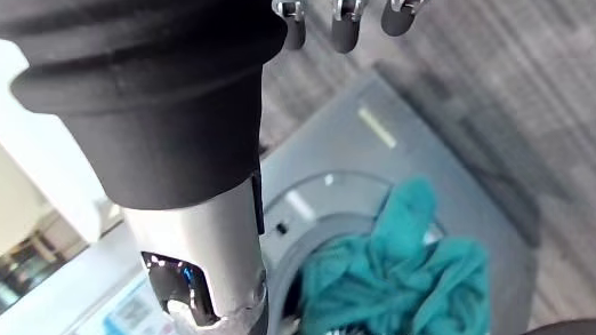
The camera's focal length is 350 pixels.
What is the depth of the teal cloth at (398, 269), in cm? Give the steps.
Actual size ≈ 24.6 cm
Opposite edges: (392, 334), (407, 181)
Size in the image = sqrt((407 - 392)^2 + (334 - 181)^2) = 154 px
Distance = focal length * actual size / size in the image = 350 * 24.6 / 154 = 55.9 cm
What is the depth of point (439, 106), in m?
0.693
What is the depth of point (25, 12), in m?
0.046
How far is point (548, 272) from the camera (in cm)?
76.0
